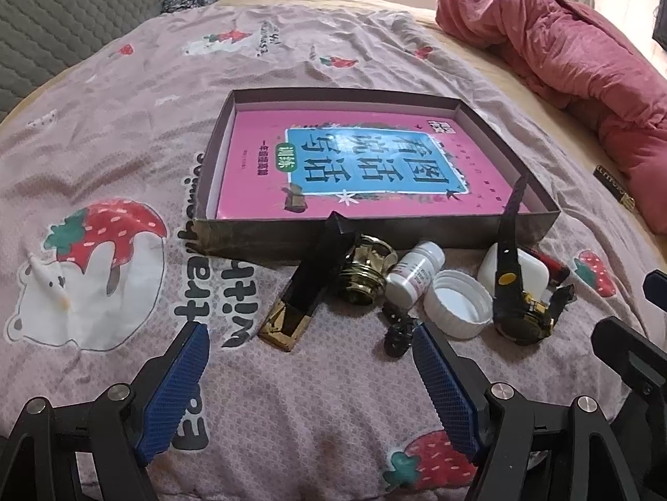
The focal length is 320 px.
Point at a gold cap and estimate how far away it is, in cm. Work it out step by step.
Pixel: (365, 269)
Opposite edges: (351, 303), (379, 239)
Size in the image = √((379 - 351)² + (303 - 239)²) = 70 px
Real size ≈ 4.5 cm
Distance = focal length · real size / size in the image = 320 · 4.5 / 70 = 20.6 cm
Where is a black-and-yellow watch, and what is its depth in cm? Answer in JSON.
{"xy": [516, 316], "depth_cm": 16.8}
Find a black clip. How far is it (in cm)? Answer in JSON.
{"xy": [396, 334], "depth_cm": 17.9}
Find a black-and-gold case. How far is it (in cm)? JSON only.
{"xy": [303, 295], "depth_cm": 18.5}
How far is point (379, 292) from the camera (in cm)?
20.1
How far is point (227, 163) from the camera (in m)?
0.29
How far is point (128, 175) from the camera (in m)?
0.27
